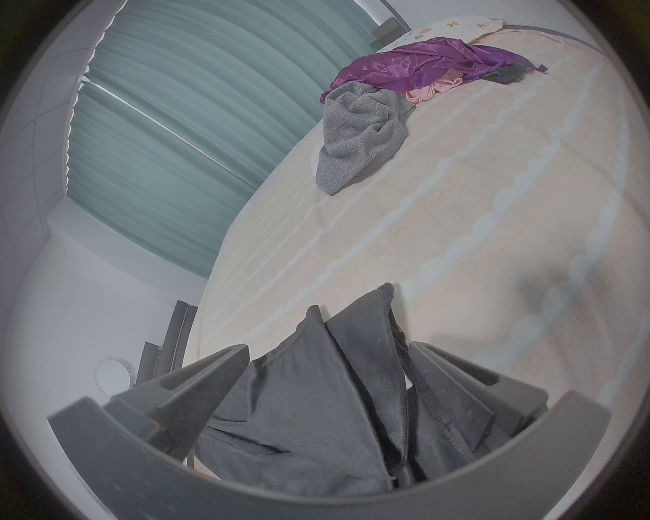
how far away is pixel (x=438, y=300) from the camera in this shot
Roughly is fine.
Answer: approximately 11 centimeters
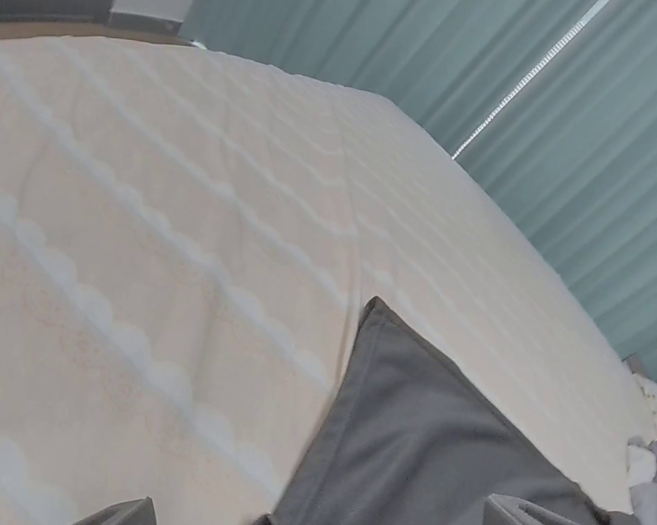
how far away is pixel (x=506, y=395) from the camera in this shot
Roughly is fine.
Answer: approximately 35 centimeters
